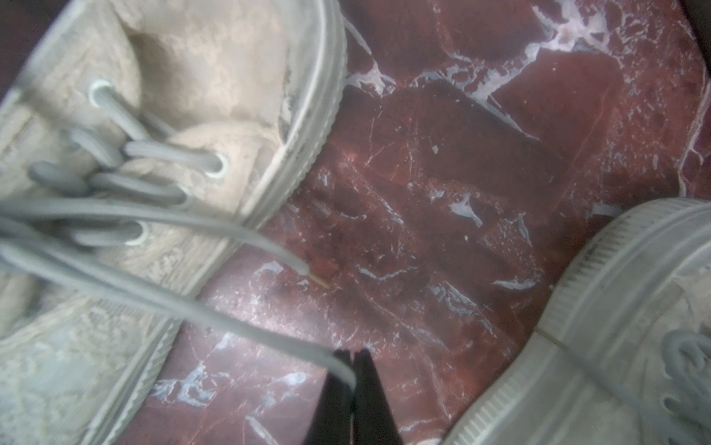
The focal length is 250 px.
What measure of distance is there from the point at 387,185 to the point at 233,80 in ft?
0.300

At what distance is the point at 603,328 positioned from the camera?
138 mm

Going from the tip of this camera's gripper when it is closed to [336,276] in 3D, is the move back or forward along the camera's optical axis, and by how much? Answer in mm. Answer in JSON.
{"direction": "forward", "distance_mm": 53}

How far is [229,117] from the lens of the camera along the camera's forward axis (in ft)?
0.343

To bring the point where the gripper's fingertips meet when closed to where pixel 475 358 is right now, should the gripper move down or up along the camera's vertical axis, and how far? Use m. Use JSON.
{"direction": "down", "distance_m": 0.036}

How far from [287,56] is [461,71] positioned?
114 mm

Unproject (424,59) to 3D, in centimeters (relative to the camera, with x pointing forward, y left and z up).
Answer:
(14.9, -4.5, 8.8)

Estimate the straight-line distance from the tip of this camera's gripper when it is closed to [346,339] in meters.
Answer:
0.060

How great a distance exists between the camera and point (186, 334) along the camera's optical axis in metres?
0.137

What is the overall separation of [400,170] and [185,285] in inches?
4.71

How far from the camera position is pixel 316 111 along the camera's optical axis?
102 mm

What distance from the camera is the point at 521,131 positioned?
0.162 meters

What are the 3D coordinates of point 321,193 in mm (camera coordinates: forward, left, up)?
(144, 16, 14)

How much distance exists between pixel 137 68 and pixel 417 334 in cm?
18.0

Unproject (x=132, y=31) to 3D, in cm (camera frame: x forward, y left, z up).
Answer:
(8.6, 7.5, 6.0)

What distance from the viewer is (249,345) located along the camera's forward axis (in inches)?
5.62

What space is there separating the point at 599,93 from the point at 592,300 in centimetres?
13.0

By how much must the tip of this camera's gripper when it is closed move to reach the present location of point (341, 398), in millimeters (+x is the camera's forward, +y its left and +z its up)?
(-26, 3, 4)

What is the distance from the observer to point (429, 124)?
0.152 m

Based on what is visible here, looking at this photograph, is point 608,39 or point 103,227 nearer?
point 103,227

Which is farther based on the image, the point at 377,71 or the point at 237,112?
the point at 377,71

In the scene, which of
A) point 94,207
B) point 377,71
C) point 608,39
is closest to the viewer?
point 94,207

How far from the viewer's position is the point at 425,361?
0.162 m

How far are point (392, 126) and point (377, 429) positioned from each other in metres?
0.133

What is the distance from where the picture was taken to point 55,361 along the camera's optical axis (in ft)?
0.237

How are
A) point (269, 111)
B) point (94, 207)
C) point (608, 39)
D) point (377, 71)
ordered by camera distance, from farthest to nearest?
point (608, 39) > point (377, 71) > point (269, 111) > point (94, 207)

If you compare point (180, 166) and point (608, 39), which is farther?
point (608, 39)
